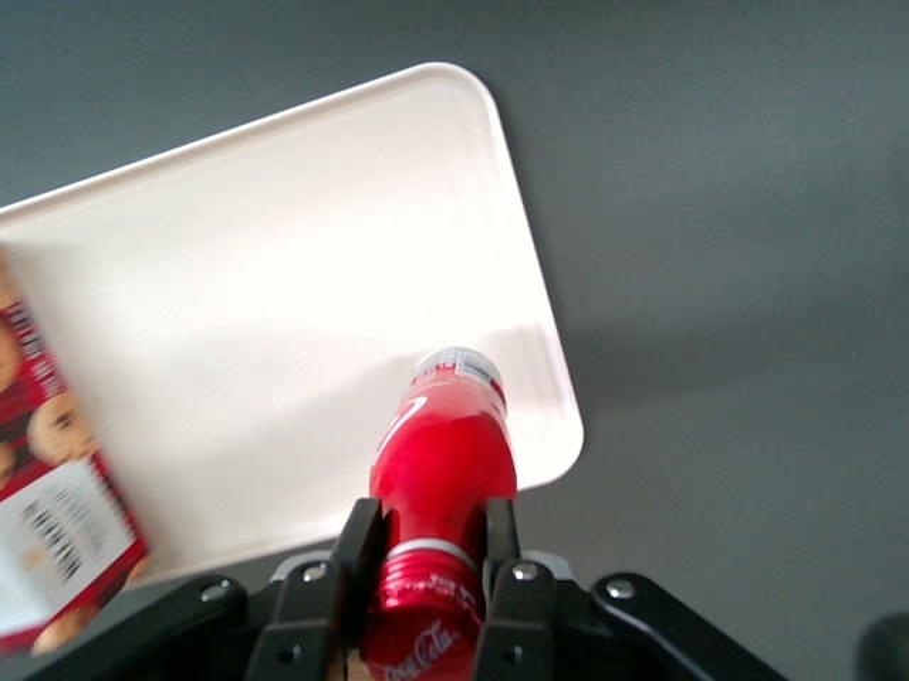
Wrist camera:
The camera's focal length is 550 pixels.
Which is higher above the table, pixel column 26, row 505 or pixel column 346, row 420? pixel column 26, row 505
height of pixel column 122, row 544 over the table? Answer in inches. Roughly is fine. ~1 in
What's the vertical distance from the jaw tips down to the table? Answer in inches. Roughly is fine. ~8 in
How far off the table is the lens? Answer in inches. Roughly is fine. ~13 in
